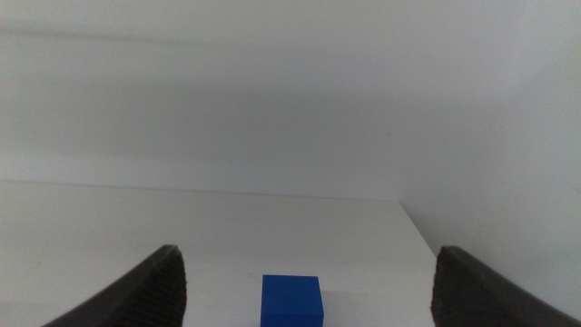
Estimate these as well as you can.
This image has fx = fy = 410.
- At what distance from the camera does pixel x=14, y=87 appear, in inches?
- 24.0 inches
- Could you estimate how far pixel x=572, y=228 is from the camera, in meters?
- 0.495 meters
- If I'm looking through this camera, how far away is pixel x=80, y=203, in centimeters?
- 59.1 centimeters
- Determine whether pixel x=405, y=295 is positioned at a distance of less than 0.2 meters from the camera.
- No
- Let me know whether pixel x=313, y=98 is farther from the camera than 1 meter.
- No
